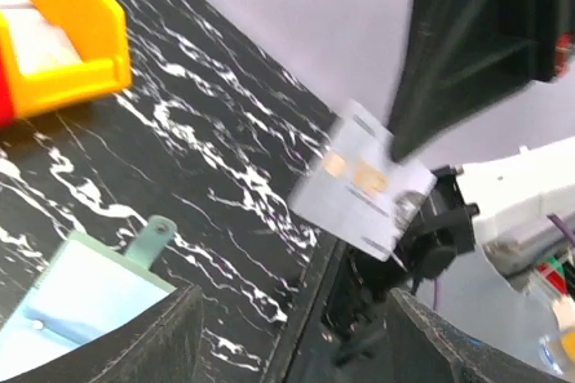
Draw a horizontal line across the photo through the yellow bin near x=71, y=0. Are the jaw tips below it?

yes

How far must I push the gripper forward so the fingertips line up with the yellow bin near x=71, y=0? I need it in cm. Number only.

35.6

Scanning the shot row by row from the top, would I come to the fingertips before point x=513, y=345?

yes

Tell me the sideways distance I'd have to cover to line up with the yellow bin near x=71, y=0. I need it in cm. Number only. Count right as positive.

-19.7

